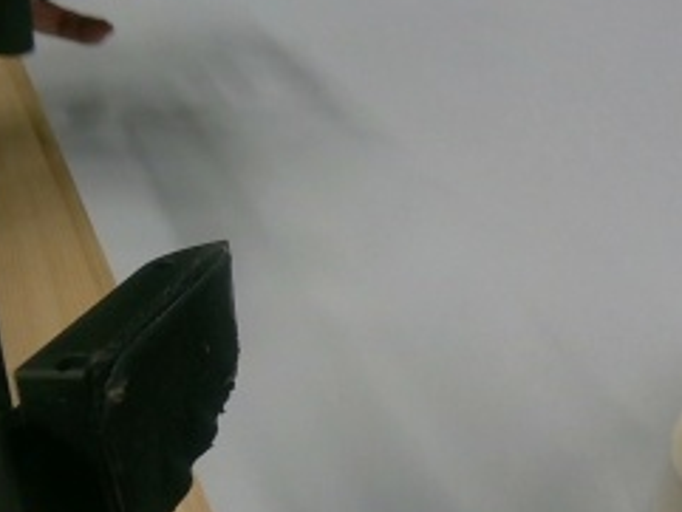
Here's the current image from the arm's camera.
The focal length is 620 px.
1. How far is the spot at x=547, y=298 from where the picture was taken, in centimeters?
26.8cm
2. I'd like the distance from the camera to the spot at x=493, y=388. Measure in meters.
0.240m
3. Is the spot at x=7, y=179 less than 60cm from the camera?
Yes
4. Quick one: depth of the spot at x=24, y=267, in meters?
0.333m
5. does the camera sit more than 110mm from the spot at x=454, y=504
Yes
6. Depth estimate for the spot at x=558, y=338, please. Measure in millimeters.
253mm
